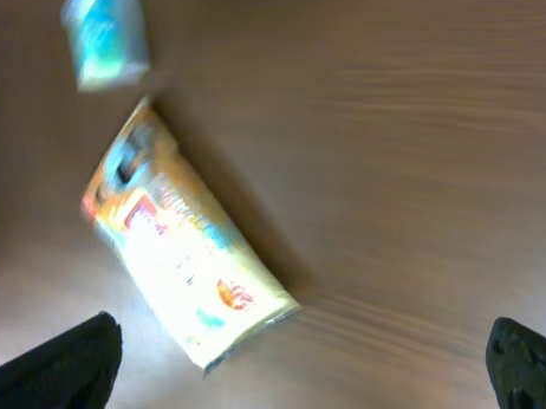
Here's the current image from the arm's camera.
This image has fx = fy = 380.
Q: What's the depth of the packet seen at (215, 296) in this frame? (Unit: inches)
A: 12.6 in
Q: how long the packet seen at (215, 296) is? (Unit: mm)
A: 203 mm
